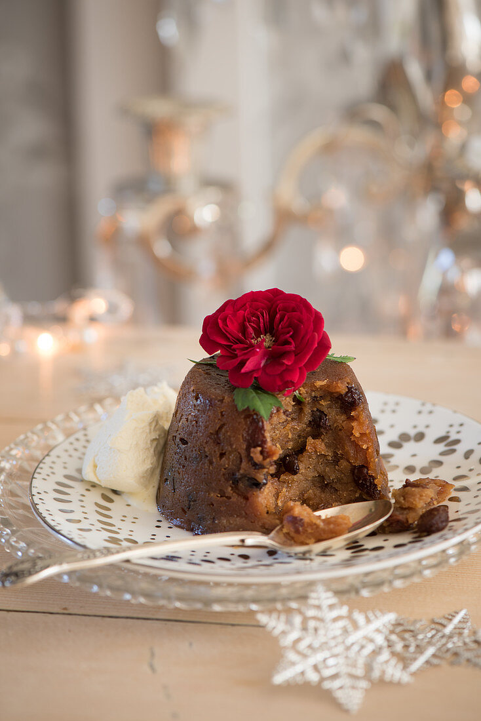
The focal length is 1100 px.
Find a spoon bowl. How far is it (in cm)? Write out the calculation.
Pixel: (357, 529)
Opposite edges: (246, 545), (392, 507)
Size in pixels = sqrt((392 - 246)^2 + (545 - 507)^2) = 151 px
Actual size ≈ 5.5 cm
Distance from the camera = focal length * actual size / size in pixels = 1100 * 5.5 / 151 = 40.1 cm
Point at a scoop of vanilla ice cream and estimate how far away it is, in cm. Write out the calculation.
Pixel: (133, 442)
Opposite edges: (111, 487), (163, 382)
Size in pixels = sqrt((163 - 111)^2 + (487 - 382)^2) = 117 px
Actual size ≈ 4.9 cm
Distance from the camera = focal length * actual size / size in pixels = 1100 * 4.9 / 117 = 46.1 cm
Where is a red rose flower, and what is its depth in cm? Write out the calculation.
Pixel: (266, 339)
Opposite edges: (202, 333), (329, 345)
Size in pixels = sqrt((329 - 202)^2 + (345 - 333)^2) = 128 px
Actual size ≈ 4.9 cm
Distance from the camera = focal length * actual size / size in pixels = 1100 * 4.9 / 128 = 42.1 cm
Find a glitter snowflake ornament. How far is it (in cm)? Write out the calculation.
Pixel: (335, 647)
Opposite edges: (257, 617), (410, 678)
Size in pixels = sqrt((410 - 257)^2 + (678 - 617)^2) = 165 px
Actual size ≈ 5.2 cm
Distance from the camera = focal length * actual size / size in pixels = 1100 * 5.2 / 165 = 34.7 cm
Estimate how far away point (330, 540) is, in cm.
38.8
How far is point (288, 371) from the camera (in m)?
0.413
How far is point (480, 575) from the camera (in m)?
0.398
